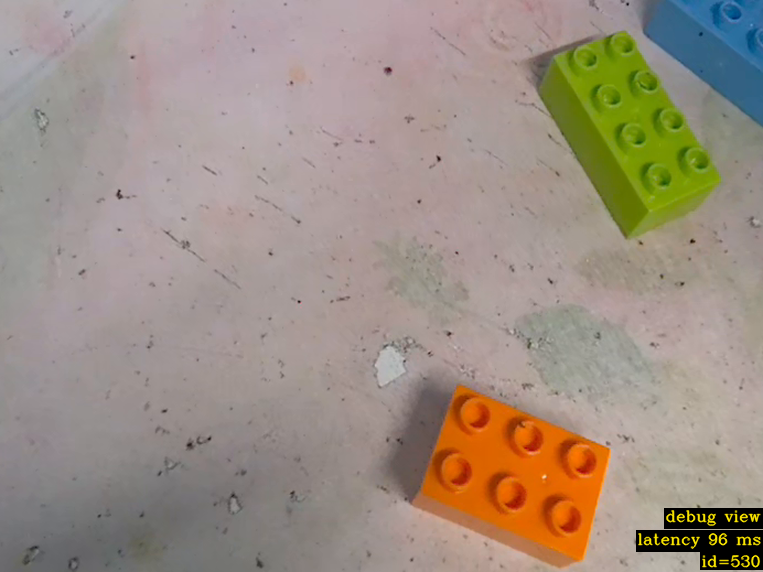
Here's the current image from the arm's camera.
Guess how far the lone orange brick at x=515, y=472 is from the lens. 20.2 cm
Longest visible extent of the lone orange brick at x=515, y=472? 4.7 cm
